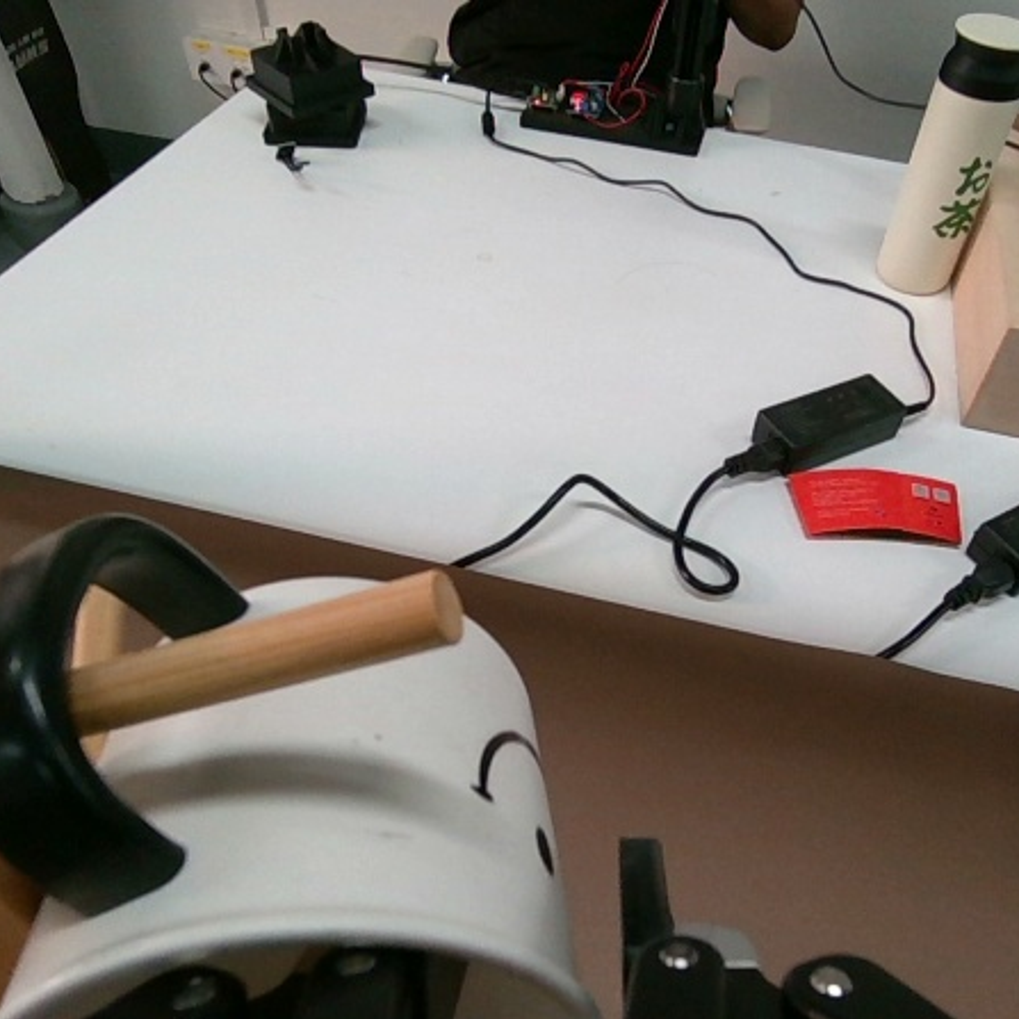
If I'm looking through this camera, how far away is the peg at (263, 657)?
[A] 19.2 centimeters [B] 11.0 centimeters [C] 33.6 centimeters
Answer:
[B]
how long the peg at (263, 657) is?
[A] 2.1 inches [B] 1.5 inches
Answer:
[A]
